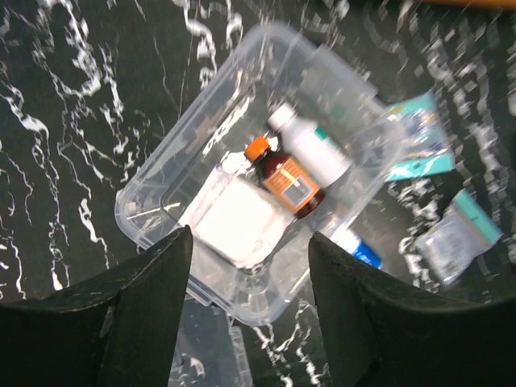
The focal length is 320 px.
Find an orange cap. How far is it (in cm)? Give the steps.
Pixel: (259, 145)
Edge pixels: (247, 157), (265, 139)
Size in the image = √((265 - 247)² + (157 - 139)²) = 25 px
Actual size ≈ 2.8 cm
Depth = focal length · actual size / size in the image = 320 · 2.8 / 25 = 35.8 cm
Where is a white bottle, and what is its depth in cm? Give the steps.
Pixel: (307, 141)
Edge pixels: (275, 111), (340, 176)
Size in the image = √((340 - 275)² + (176 - 111)²) = 92 px
Actual size ≈ 9.9 cm
Depth = focal length · actual size / size in the image = 320 · 9.9 / 92 = 34.4 cm
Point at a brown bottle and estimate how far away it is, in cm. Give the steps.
Pixel: (285, 179)
Edge pixels: (251, 144), (314, 208)
Size in the image = √((314 - 251)² + (208 - 144)²) = 90 px
Actual size ≈ 9.7 cm
Depth = focal length · actual size / size in the image = 320 · 9.7 / 90 = 34.5 cm
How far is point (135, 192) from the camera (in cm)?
25.7
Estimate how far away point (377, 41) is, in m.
0.384
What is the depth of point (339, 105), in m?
0.300
